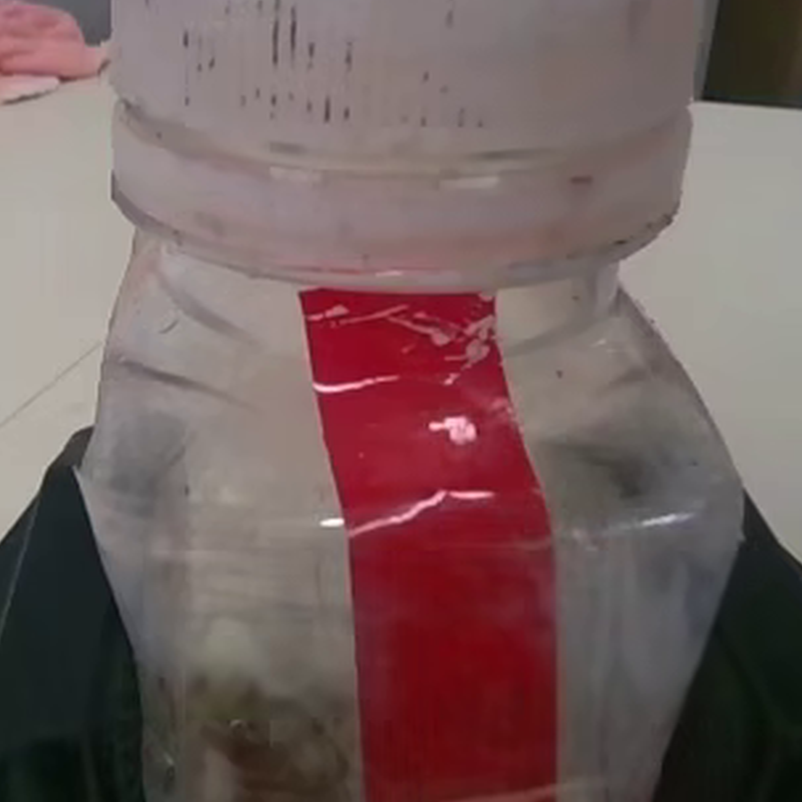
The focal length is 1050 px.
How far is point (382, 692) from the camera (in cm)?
6.0
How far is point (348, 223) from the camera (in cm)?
6.0
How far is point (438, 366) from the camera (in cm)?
6.2
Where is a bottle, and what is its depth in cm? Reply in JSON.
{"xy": [414, 490], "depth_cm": 5.9}
